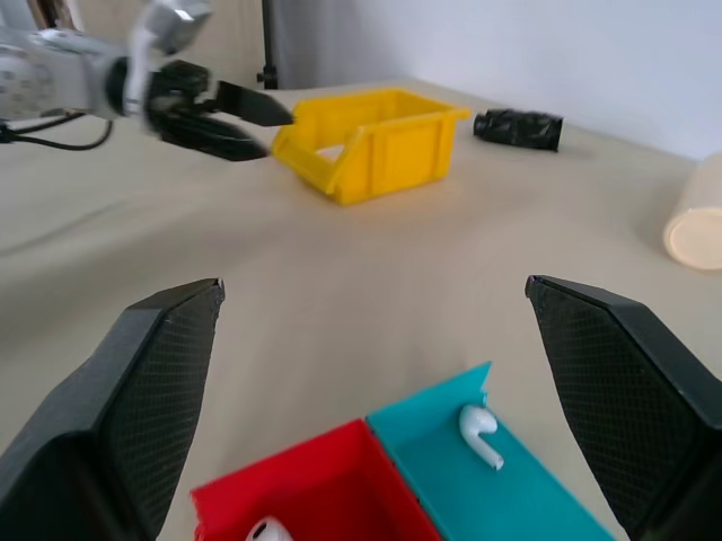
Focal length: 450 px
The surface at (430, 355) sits 11.0 in from the camera.
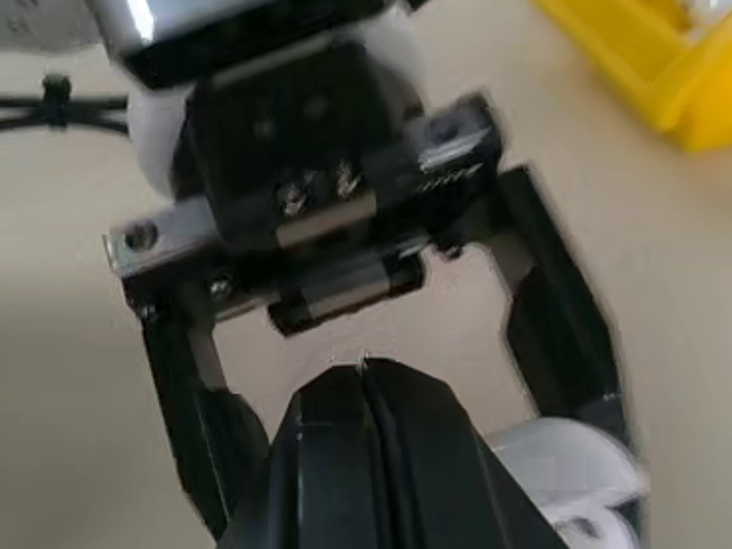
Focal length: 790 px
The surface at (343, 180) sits 5.4 in from the camera.
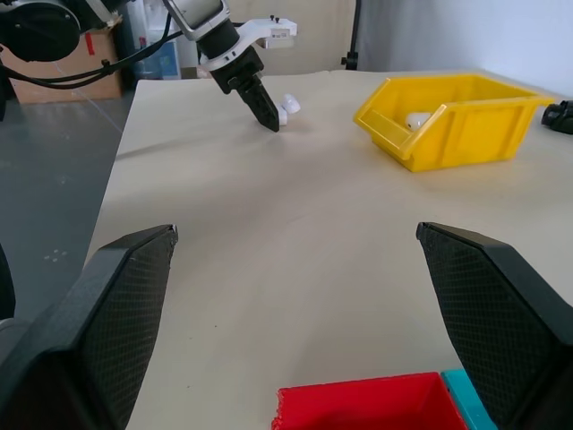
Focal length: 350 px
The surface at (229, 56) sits 16.3 in from the camera.
